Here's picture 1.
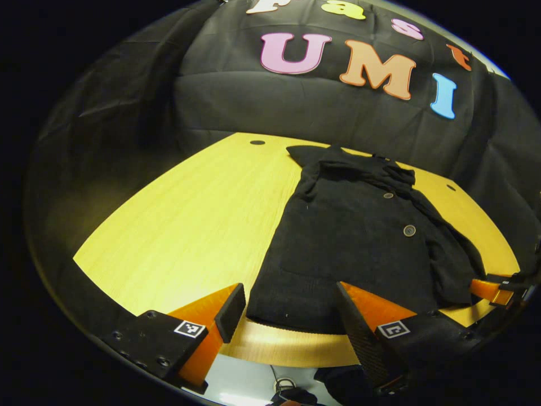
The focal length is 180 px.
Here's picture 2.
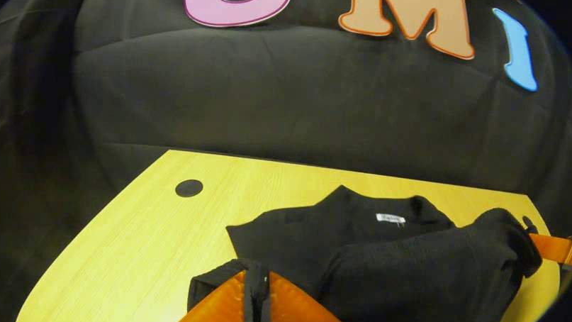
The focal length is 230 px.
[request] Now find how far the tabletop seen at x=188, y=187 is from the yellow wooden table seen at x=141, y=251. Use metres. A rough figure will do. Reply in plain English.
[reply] Roughly 0.17m in a straight line.
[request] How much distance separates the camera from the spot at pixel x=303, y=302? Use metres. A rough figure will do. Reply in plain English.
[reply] Its depth is about 0.09m.
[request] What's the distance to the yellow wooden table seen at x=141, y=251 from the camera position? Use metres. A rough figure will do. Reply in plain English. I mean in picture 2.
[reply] 0.24m.
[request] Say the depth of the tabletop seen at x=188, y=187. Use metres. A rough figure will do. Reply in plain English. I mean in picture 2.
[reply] 0.38m.
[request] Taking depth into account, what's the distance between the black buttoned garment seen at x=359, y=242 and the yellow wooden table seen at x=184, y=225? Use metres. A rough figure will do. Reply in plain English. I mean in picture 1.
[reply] About 0.24m apart.
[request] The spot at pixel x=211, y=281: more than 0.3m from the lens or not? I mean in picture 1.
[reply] no
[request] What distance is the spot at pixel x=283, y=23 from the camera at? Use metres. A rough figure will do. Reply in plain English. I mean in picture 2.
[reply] 0.39m, roughly.
